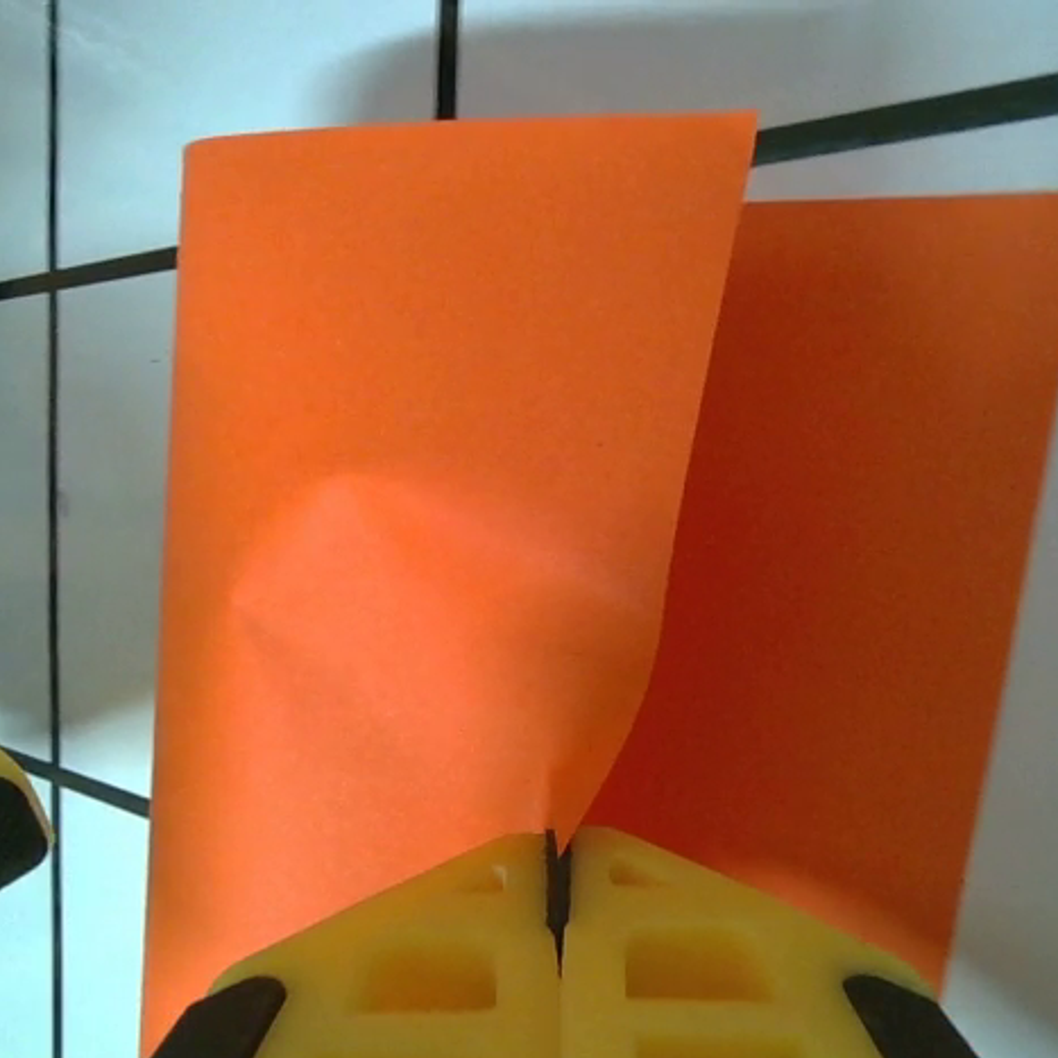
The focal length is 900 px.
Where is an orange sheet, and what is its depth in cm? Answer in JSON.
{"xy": [445, 327], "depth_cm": 9.5}
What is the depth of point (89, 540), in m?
0.173
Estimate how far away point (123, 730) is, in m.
0.169
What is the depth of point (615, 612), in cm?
9.1
